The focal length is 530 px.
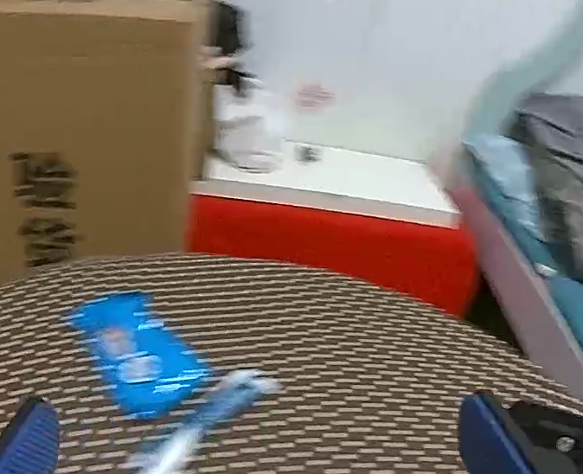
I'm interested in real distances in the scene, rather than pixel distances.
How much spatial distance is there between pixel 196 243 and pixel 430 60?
83.5cm

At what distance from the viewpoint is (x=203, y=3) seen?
33.80 inches

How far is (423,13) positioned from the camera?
1358 mm

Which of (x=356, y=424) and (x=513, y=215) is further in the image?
(x=513, y=215)

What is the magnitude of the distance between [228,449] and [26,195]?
2.202 feet

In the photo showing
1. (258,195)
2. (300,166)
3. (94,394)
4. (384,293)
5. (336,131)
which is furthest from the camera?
(336,131)

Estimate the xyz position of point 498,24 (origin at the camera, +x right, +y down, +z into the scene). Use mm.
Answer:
(607, -615, 1375)

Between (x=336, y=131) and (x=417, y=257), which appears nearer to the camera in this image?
(x=417, y=257)

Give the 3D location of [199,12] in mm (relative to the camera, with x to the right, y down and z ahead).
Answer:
(-138, -349, 763)

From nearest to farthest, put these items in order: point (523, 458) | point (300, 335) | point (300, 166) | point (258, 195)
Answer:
point (523, 458), point (300, 335), point (258, 195), point (300, 166)

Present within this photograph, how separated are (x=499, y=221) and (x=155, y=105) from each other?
3.168 feet

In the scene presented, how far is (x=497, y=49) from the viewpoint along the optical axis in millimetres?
1416

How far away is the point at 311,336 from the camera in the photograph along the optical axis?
37.6cm

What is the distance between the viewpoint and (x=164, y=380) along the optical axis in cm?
30.2

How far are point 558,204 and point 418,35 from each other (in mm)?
606

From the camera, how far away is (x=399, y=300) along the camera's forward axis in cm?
43.4

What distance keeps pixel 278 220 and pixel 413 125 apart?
1.867ft

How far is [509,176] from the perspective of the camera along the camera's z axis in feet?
4.58

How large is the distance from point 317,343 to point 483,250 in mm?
1142

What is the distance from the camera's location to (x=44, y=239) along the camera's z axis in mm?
833

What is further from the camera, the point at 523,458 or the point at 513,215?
the point at 513,215

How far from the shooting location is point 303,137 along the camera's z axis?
5.048 ft

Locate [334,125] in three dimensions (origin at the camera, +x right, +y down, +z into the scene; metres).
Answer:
(0.127, -0.324, 1.526)
